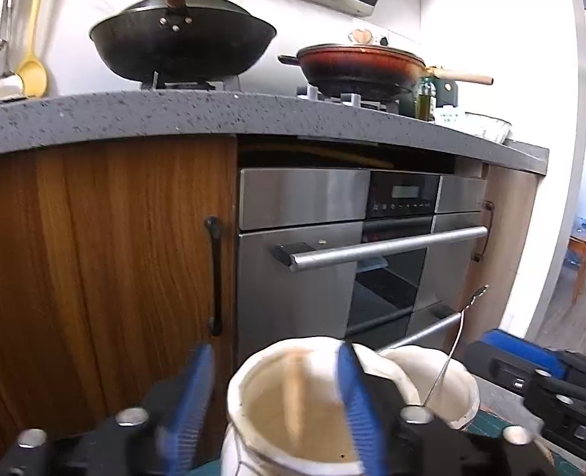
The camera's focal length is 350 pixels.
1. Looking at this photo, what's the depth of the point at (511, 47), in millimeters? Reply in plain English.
Looking through the camera, the point at (511, 47) is about 892 mm away.
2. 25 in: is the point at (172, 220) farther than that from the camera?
Nope.
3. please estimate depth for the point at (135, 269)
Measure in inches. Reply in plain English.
The estimated depth of the point at (135, 269) from the camera is 13.7 in.
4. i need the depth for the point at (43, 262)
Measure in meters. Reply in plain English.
The range from the camera to the point at (43, 262) is 0.286 m.
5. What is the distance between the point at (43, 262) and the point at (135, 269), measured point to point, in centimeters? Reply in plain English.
A string stretched from the point at (43, 262) to the point at (135, 269) would measure 10.4 cm.
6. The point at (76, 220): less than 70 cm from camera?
Yep.
